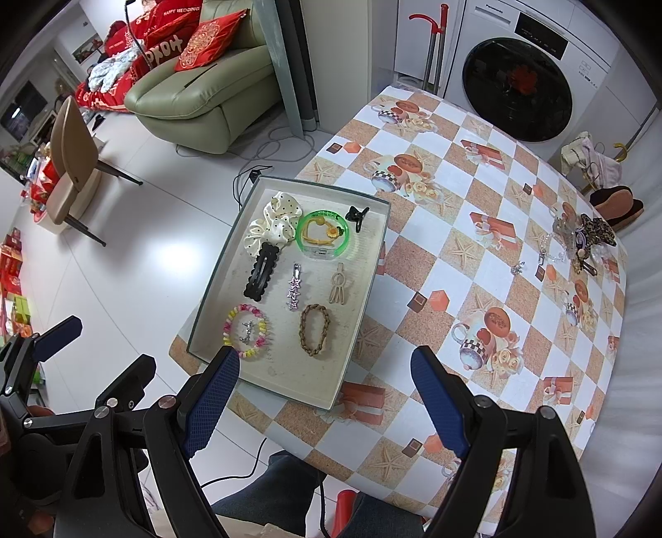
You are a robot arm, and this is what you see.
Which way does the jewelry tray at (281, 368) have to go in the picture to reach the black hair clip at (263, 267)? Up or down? up
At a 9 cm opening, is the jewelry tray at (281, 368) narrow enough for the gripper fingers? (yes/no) No
